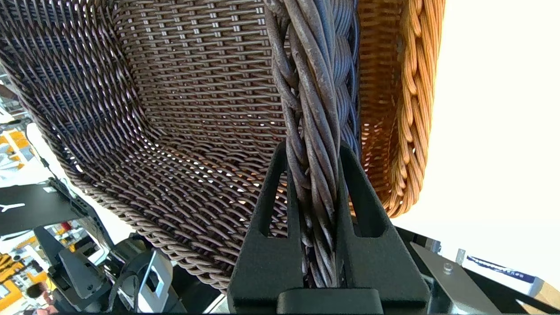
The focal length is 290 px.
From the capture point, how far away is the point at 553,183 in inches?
8.70

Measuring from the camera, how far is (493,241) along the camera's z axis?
0.880 feet

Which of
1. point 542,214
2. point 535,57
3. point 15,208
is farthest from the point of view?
point 15,208

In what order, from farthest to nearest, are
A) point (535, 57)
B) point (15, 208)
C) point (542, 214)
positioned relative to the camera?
1. point (15, 208)
2. point (542, 214)
3. point (535, 57)

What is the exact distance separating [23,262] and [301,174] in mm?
5651

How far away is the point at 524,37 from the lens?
0.193 metres

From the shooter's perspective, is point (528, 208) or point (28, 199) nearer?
point (528, 208)

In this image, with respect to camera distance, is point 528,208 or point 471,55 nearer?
point 471,55

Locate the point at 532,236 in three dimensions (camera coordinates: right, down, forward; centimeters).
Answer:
(21.9, 6.8, 24.6)

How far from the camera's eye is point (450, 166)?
0.260m

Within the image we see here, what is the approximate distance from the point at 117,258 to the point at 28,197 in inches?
36.06

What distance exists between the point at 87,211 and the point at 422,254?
1.143 meters

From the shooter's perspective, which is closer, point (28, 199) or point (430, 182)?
point (430, 182)

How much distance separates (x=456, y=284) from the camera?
0.296 metres

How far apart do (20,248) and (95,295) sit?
17.339 feet

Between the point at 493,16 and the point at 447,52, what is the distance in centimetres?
3.4

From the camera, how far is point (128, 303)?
49.0cm

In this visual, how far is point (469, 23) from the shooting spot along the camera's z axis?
206mm

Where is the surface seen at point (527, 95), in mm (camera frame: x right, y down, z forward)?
(179, -45, 206)

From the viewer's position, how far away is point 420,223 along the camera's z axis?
11.96 inches

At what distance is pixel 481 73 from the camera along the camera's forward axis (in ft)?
0.709

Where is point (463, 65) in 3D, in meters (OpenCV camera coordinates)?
(0.141, -0.071, 0.220)

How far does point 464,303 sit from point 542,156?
0.517 ft
